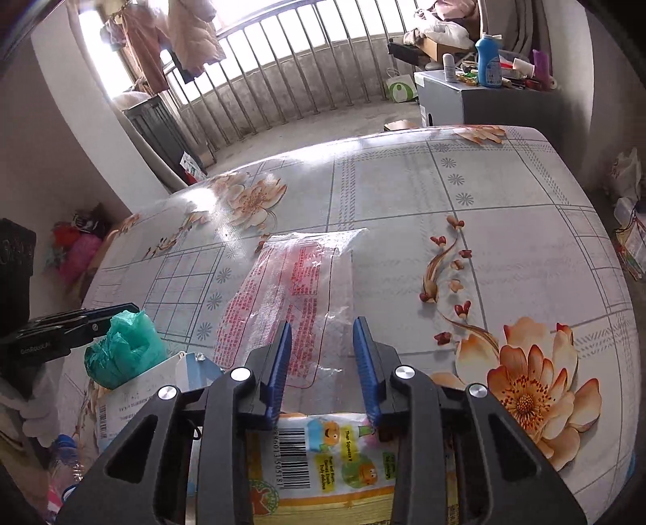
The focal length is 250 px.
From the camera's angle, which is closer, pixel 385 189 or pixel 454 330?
pixel 454 330

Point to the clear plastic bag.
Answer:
[298, 283]

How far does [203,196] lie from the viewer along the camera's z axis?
0.303 metres

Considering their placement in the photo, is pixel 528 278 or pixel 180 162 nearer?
pixel 528 278

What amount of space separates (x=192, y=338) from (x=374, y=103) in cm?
211.9

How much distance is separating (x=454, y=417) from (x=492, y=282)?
0.293 ft

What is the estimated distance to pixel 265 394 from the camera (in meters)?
0.074

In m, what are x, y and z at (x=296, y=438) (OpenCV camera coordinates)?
(-0.008, 0.059, 0.070)

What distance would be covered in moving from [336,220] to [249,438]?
0.156 m

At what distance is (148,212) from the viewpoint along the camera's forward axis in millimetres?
370

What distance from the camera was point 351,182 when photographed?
210 mm

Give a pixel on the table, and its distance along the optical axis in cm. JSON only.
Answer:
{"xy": [504, 250], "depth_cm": 12.6}

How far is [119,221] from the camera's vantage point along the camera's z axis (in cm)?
96.1

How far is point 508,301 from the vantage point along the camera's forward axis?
4.28 inches

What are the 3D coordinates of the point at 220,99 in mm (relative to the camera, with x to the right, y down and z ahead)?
(-897, -1503, 1725)

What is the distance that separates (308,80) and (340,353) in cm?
216.8

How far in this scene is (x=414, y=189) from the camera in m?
0.182

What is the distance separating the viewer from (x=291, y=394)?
119 millimetres

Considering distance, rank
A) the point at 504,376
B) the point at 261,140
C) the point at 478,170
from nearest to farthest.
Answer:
the point at 504,376 < the point at 478,170 < the point at 261,140
